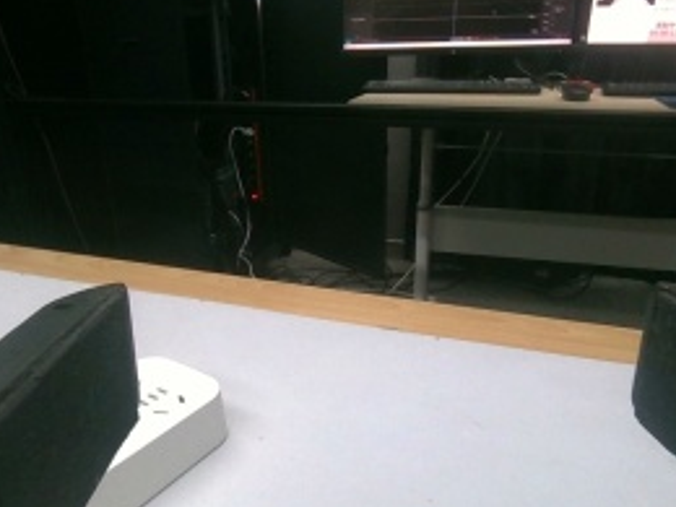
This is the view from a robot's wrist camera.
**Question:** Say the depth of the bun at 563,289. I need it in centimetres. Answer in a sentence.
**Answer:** The camera can't see the bun from here.

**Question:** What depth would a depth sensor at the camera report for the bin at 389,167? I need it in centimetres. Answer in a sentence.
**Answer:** I'd need a view that shows the bin, and this one doesn't.

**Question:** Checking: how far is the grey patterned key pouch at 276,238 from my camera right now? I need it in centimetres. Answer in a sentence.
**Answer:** The camera can't see the grey patterned key pouch from here.

